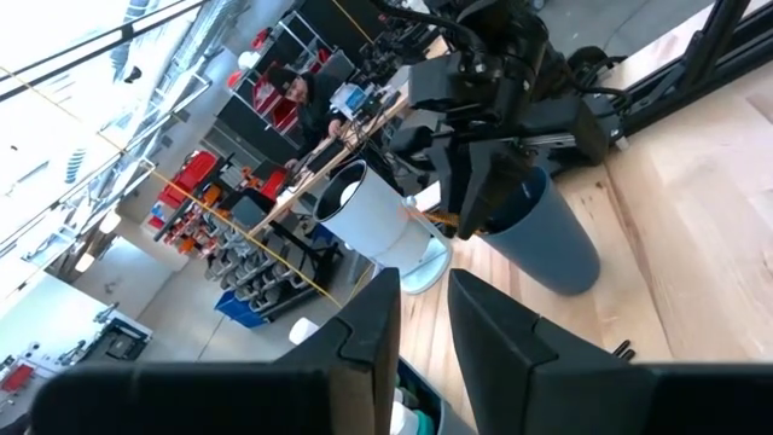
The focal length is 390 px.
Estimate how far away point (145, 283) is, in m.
5.200
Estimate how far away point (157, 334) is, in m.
4.934
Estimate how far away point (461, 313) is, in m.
0.089
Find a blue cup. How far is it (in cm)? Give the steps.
Pixel: (538, 235)
Opposite edges: (524, 271), (573, 215)
Size in pixels = √((573 − 524)² + (271 − 215)²) = 74 px
Real size ≈ 7.0 cm
Depth = focal length × real size / size in pixels = 390 × 7.0 / 74 = 36.9 cm
